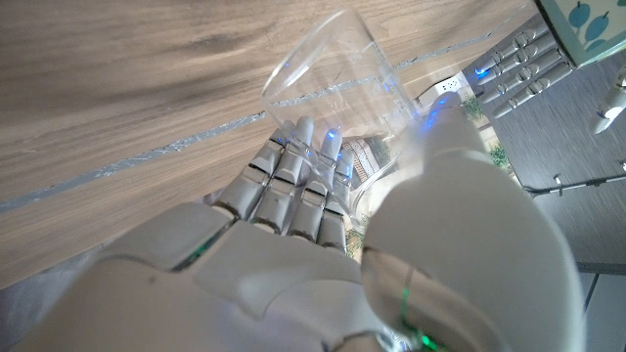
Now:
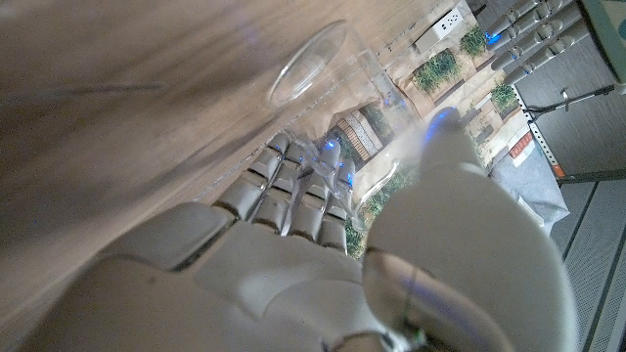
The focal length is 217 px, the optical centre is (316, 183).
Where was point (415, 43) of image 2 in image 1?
[418, 97]
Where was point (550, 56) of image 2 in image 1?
[530, 94]
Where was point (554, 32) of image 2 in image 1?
[532, 75]
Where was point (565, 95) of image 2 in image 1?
[558, 181]
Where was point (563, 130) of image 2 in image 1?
[559, 215]
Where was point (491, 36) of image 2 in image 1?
[480, 72]
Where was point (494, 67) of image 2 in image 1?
[484, 103]
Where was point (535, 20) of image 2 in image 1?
[516, 62]
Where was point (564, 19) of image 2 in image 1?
[540, 63]
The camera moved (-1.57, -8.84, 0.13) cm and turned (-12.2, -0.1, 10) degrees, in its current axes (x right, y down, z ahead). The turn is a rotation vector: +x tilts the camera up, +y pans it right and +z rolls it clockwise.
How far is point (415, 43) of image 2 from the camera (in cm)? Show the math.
Match in image 1: (418, 97)
Lens distortion: small, but non-square pixels can throw off triangulation
Depth by eye ≈ 70.6 cm
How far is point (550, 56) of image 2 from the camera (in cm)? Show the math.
Match in image 1: (530, 94)
Lens distortion: small, but non-square pixels can throw off triangulation
Depth by eye ≈ 28.1 cm
